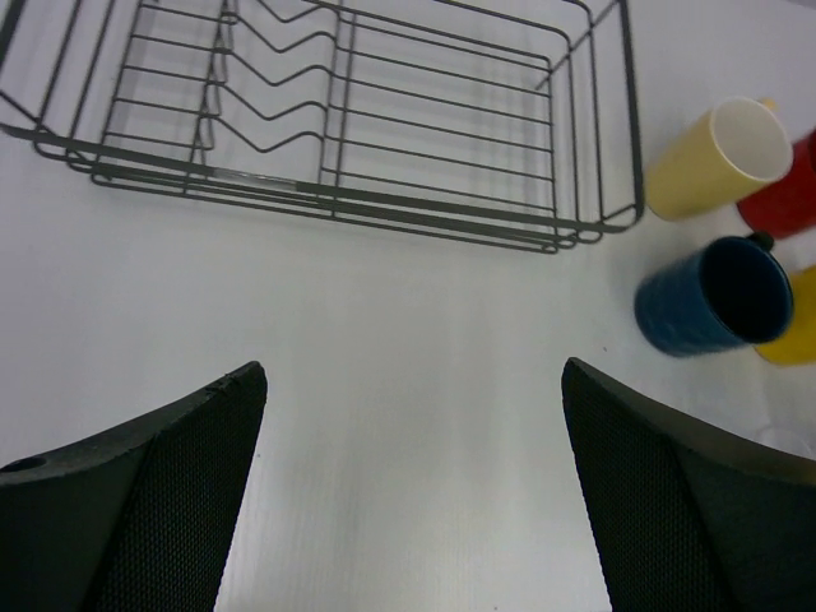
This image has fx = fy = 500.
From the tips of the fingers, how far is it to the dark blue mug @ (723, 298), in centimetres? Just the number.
40.7
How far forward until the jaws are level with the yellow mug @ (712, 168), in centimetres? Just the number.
26.9
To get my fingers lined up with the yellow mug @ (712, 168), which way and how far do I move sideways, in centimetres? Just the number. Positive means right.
24.8
